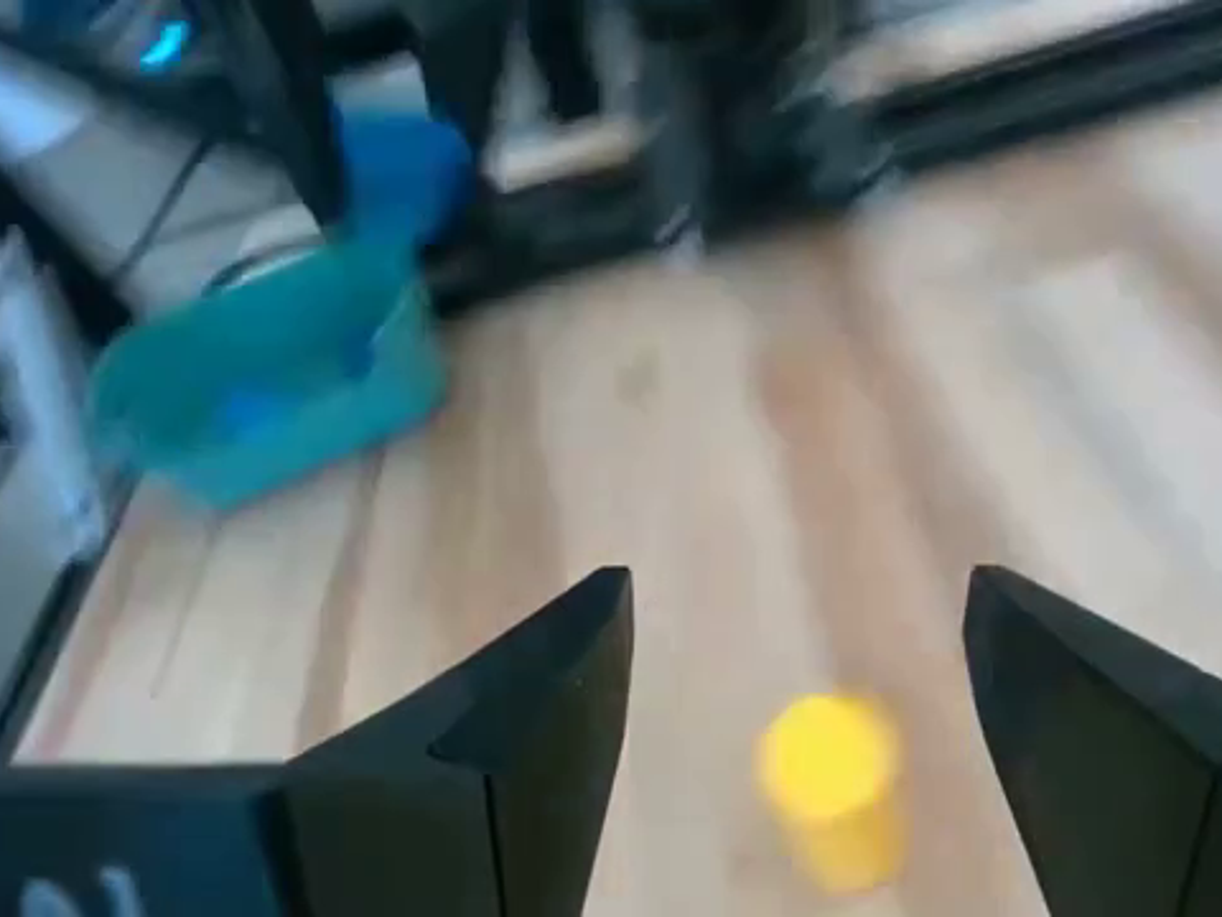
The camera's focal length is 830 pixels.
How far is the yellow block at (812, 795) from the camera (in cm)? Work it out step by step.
Real size ≈ 2.9 cm
Opposite edges: (768, 798), (893, 790)
Size in pixels = √((893 − 768)² + (798 − 790)²) = 125 px
Depth = focal length × real size ÷ size in pixels = 830 × 2.9 ÷ 125 = 19.3 cm
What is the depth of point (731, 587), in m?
0.31
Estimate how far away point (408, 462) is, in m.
0.40
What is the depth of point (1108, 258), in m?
0.38
